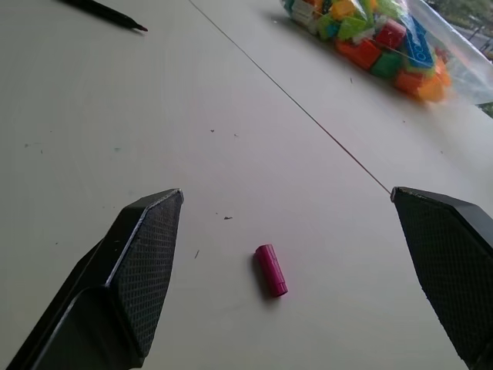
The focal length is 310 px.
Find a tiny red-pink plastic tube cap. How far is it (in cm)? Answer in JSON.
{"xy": [266, 257], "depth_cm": 19.3}
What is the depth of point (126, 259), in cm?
6.3
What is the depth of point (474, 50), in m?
0.467
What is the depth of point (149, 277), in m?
0.074
